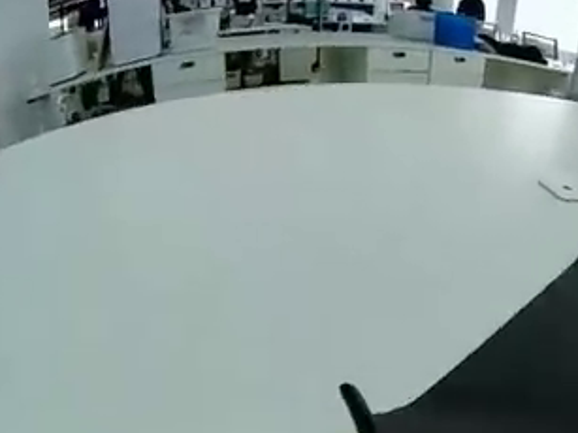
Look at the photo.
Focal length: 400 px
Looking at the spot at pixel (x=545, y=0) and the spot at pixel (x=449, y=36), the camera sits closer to the spot at pixel (x=449, y=36).
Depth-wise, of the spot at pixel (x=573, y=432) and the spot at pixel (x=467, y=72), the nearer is the spot at pixel (x=573, y=432).
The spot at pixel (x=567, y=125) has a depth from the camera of 27.2in.
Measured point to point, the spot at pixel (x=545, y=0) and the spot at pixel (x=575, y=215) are 235.7in apart.
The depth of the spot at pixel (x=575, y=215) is 13.6in.
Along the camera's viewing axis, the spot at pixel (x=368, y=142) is 20.3in out.
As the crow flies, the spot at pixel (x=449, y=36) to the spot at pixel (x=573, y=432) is 105.7in.
